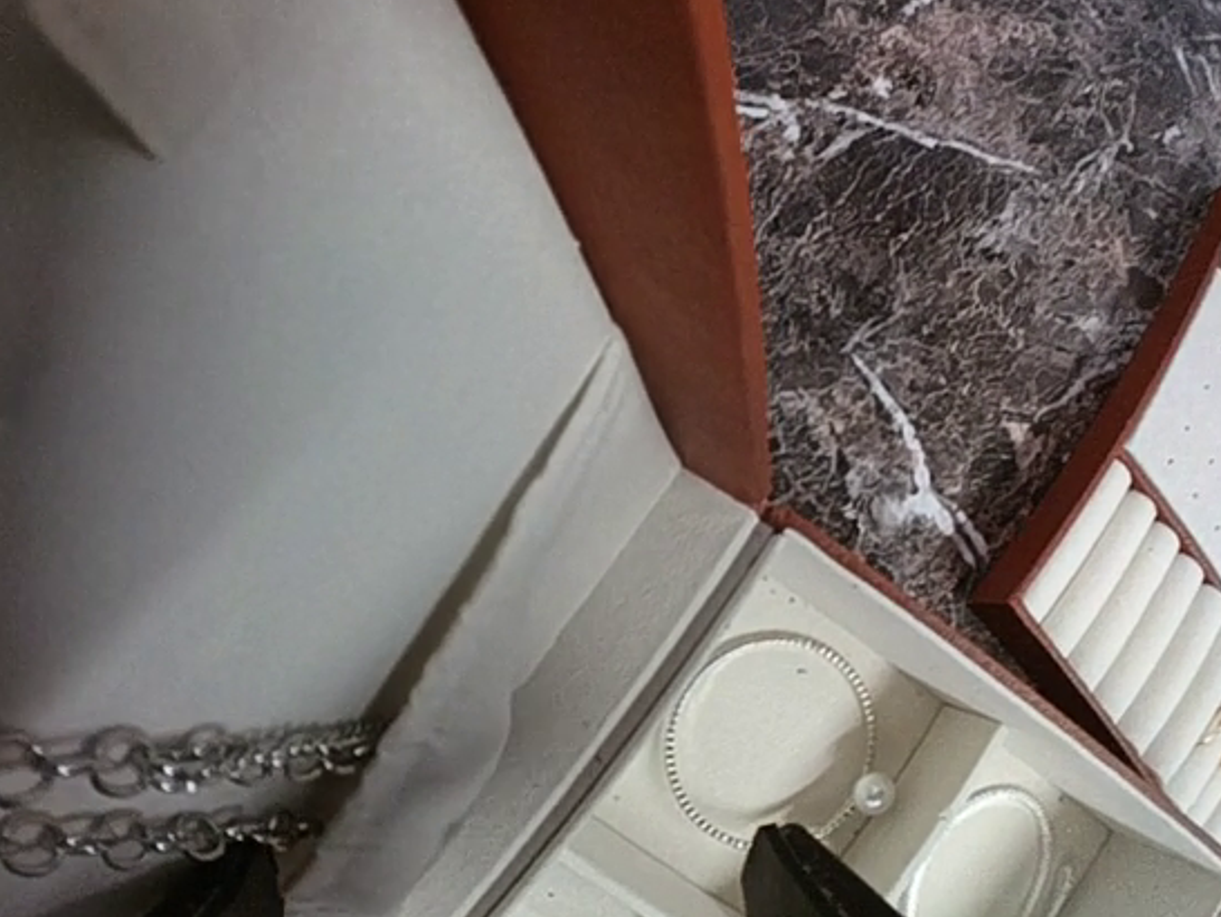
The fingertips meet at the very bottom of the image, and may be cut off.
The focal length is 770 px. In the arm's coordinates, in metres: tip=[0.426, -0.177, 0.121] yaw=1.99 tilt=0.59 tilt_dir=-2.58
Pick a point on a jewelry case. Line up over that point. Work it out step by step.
Jewelry case: at (1105, 598)
Spot straight below the gripper: (537, 791)
Offset right in the image ≈ 0.158 m
Offset up in the image ≈ 0.027 m
Image right, in the arm's axes = (cos(yaw), sin(yaw)) = (cos(1.99), sin(1.99)) = (-0.407, 0.913)
Image up, in the arm's axes = (-sin(yaw), cos(yaw)) = (-0.913, -0.407)
Move = offset right × image right + offset up × image up = 0.158 × (-0.407, 0.913) + 0.027 × (-0.913, -0.407) = (-0.089, 0.133) m
New position = tip + move = (0.426, -0.177) + (-0.089, 0.133) = (0.337, -0.044) m
Distance to move = √((-0.089)² + 0.133²) = 0.160 m
Lined up before moving (within 0.02 m)? 0.160 ≥ 0.02, so no
